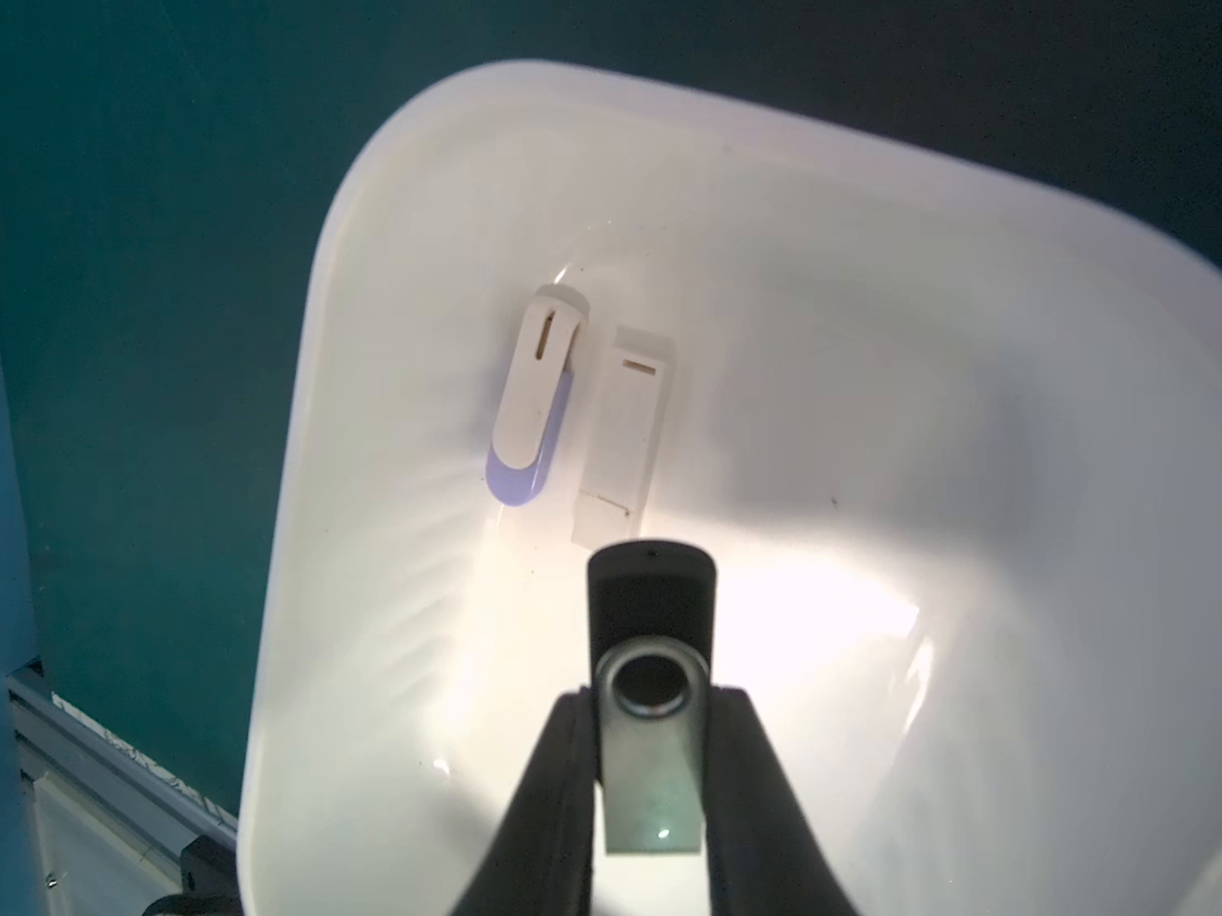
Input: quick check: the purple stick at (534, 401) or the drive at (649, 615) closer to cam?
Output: The drive.
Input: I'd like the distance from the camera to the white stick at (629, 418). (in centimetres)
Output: Around 15.4 centimetres.
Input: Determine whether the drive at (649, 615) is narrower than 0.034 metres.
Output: Yes.
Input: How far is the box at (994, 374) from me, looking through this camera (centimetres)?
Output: Around 12.2 centimetres.
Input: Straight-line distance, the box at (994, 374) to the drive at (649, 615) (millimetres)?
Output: Around 93 millimetres.
